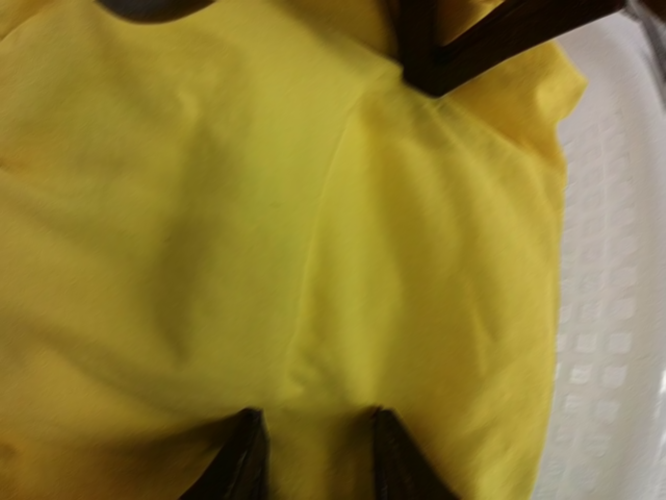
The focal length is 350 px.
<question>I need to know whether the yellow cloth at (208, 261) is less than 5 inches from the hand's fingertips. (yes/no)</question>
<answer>yes</answer>
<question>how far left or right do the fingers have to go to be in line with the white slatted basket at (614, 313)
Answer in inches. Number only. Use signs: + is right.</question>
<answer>6.7</answer>
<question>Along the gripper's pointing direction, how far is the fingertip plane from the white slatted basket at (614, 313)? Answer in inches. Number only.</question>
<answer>2.4</answer>
